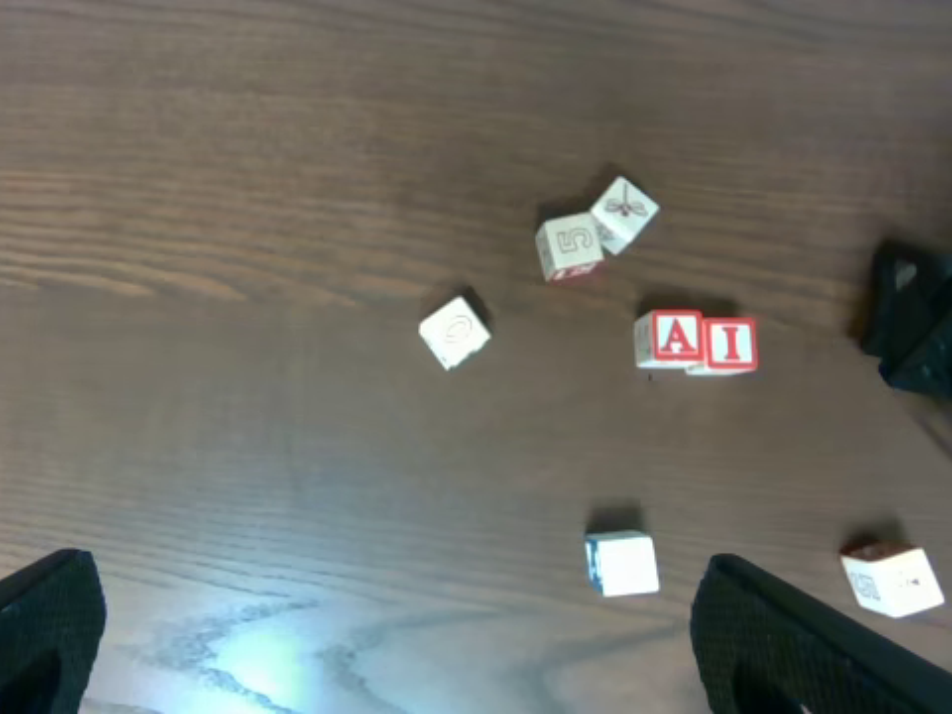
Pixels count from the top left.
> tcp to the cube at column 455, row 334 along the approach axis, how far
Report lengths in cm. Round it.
27 cm
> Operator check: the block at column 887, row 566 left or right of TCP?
right
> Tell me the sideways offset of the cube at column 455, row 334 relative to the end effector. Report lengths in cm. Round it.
4 cm to the right
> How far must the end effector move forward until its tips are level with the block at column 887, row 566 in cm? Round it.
20 cm
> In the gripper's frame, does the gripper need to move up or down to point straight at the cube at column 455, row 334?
down
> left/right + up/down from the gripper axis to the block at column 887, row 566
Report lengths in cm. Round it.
27 cm to the right, 19 cm down
